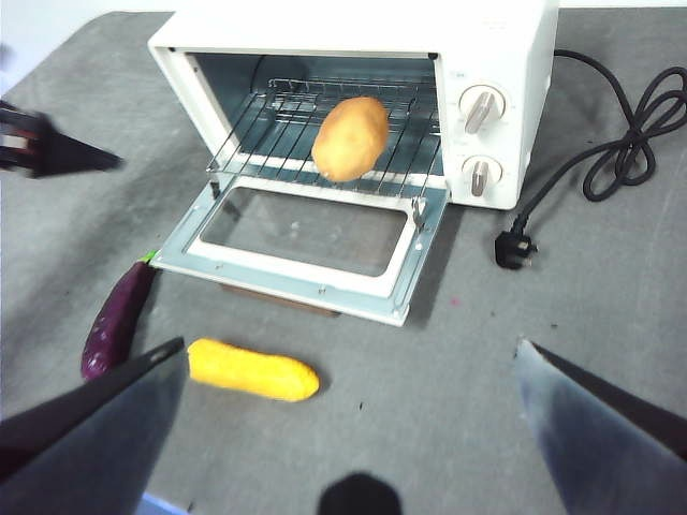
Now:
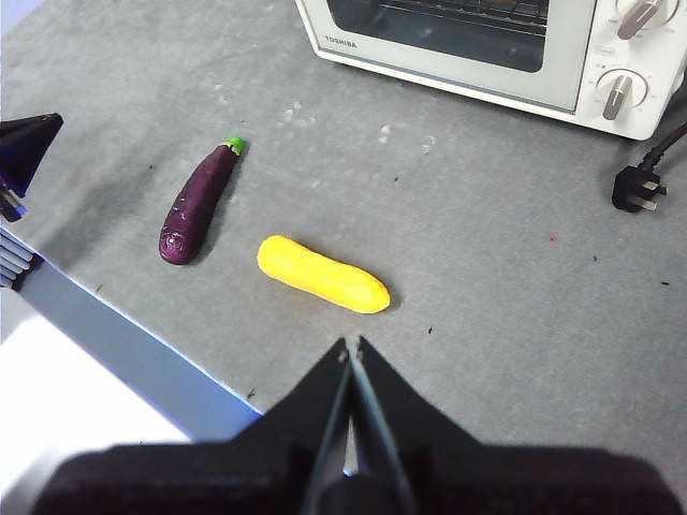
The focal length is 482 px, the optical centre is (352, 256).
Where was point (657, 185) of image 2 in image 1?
[528, 244]
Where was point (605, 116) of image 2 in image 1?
[474, 194]
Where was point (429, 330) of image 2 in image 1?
[360, 406]
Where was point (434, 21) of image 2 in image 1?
hidden
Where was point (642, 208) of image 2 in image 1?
[521, 265]
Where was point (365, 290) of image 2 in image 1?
[294, 377]
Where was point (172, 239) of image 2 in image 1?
[94, 361]
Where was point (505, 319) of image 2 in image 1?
[426, 382]
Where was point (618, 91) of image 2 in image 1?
[478, 174]
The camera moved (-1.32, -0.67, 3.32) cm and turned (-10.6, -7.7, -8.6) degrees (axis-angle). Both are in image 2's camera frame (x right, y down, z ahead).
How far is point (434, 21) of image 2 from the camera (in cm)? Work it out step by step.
Same point in image 1: hidden, so can't triangulate
Depth by eye ≈ 49.0 cm
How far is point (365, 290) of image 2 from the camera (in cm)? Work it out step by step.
Same point in image 1: (294, 377)
Lens distortion: small
Corrected for the turn = (294, 377) rotated by (10.6, 7.7, 8.6) degrees = (349, 280)
Shift in x = 349 - 365 = -16 px
Pixels from centre = 349 - 352 = -3 px
Depth = (focal length · move right - pixels from centre · move ahead) / shift = (482 · (-1.32) - (-3) · 3.32) / (-16) = (-636.24 - (-9.96)) / (-16) = -626.28 / (-16) = 39.1 cm
